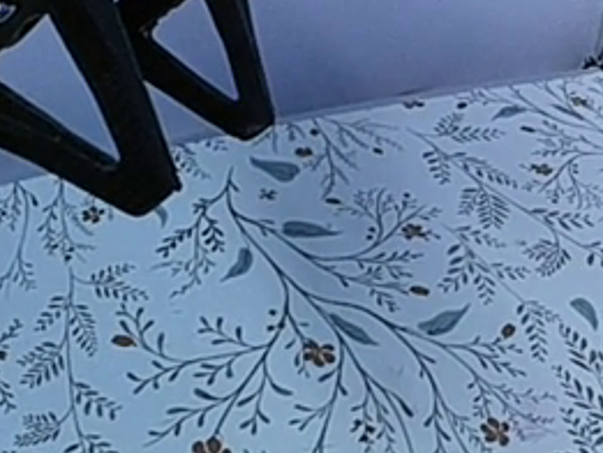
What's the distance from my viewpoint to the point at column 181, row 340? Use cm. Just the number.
37.1
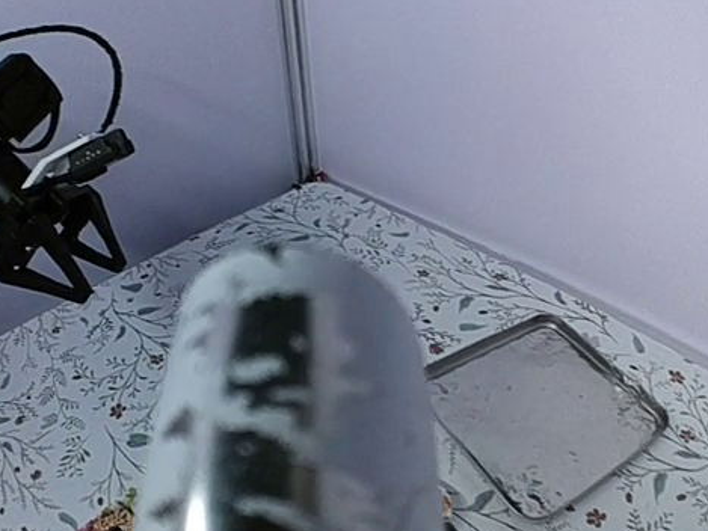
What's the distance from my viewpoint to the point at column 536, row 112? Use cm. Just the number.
53.2
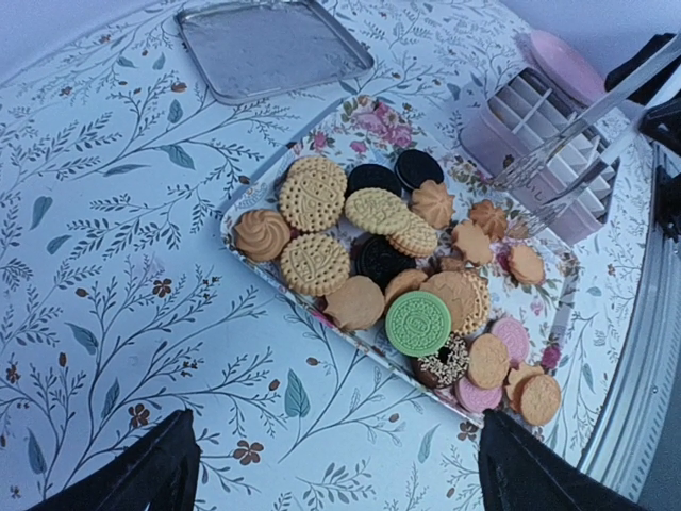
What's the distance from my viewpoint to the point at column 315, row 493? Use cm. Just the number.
20.4
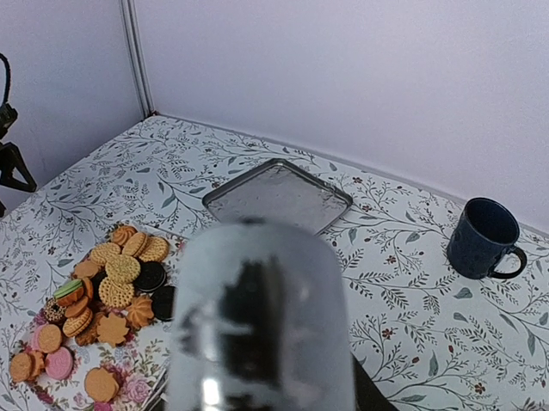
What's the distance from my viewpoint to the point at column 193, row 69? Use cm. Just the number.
64.6
